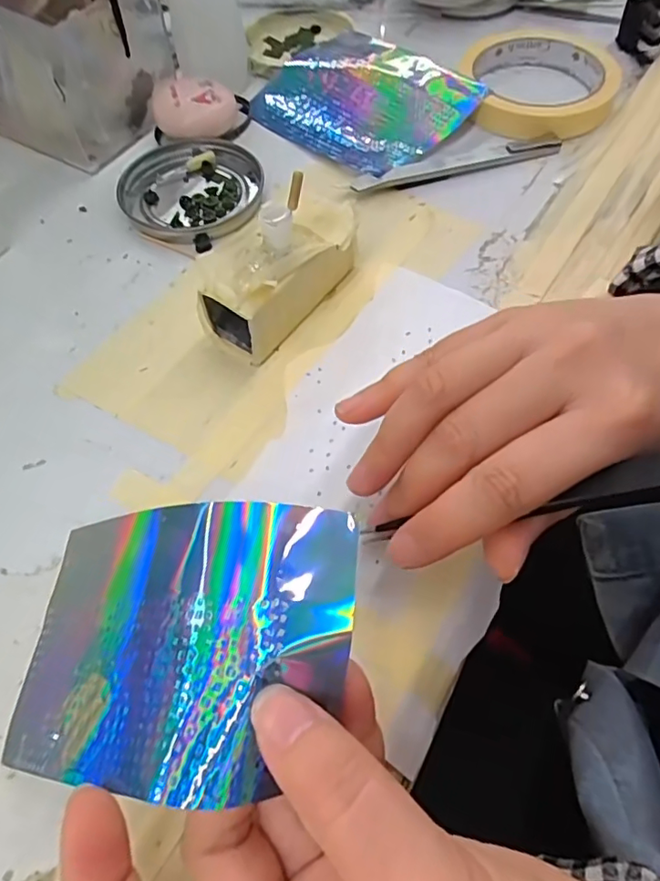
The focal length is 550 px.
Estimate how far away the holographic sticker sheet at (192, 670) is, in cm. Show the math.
Edge pixels: (31, 659), (350, 659)
True size ≈ 9.4 cm
Apparent size = 350 − 31 = 319 px
Distance from the camera = focal length × true size ÷ apparent size = 550 × 9.4 ÷ 319 = 16.2 cm
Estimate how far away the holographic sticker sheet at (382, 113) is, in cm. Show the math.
Edge pixels: (284, 62), (448, 139)
True size ≈ 11.4 cm
Apparent size = √((448 − 284)² + (139 − 62)²) = 181 px
Distance from the camera = focal length × true size ÷ apparent size = 550 × 11.4 ÷ 181 = 34.6 cm
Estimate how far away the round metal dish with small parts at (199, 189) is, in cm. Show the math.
Edge pixels: (115, 192), (263, 192)
True size ≈ 8.3 cm
Apparent size = 263 − 115 = 148 px
Distance from the camera = focal length × true size ÷ apparent size = 550 × 8.3 ÷ 148 = 30.8 cm
